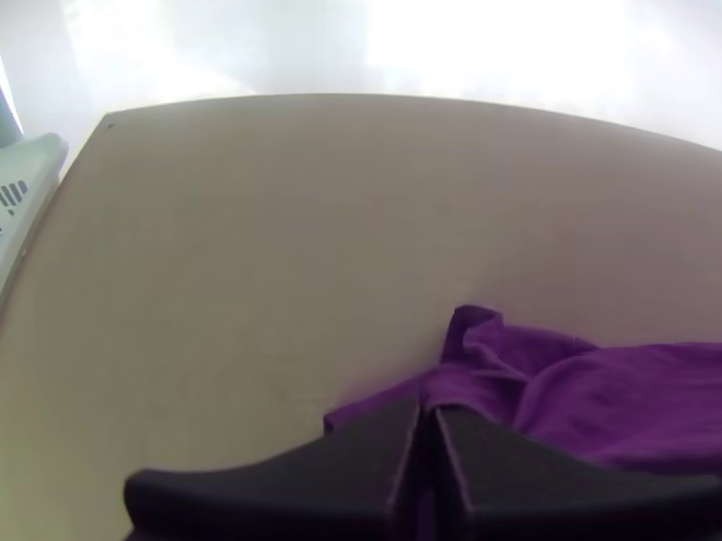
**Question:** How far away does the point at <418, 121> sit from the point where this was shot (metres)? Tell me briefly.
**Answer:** Around 0.375 m.

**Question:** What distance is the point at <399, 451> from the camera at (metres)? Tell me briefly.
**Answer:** 0.066 m or so.

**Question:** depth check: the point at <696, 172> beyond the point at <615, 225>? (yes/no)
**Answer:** Yes

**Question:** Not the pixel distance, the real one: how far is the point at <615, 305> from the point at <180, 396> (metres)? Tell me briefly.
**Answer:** Around 0.289 m, point to point.

